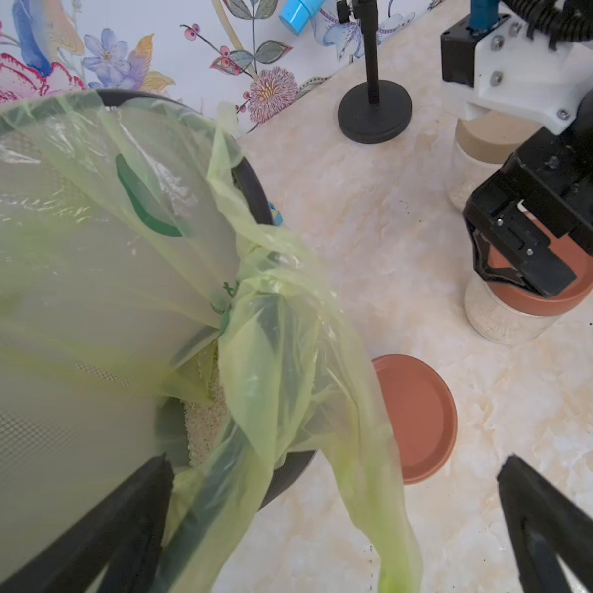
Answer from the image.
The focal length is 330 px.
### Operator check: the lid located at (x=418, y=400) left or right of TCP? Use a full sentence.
In this image, the lid located at (x=418, y=400) sits on the gripper's right.

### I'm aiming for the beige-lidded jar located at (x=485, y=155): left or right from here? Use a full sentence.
To bring the tool in line with the beige-lidded jar located at (x=485, y=155), nudge it right.

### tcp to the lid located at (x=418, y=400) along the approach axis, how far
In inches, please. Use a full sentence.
Along the tool axis, the lid located at (x=418, y=400) sits beyond the tool tip by 4.6 in.

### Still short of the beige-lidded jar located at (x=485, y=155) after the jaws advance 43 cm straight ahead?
no

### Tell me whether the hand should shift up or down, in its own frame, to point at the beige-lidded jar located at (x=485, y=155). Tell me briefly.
Shift up.

